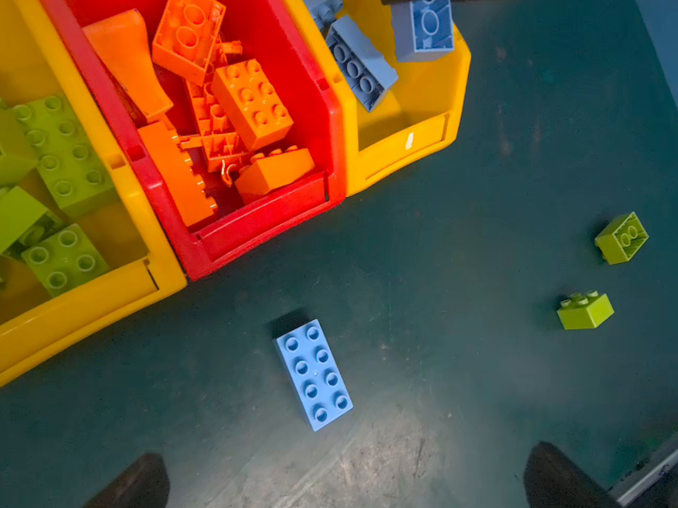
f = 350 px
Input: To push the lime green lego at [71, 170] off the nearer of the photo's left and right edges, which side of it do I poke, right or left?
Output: right
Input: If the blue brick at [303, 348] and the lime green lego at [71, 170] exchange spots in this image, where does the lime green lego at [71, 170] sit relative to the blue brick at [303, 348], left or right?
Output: right
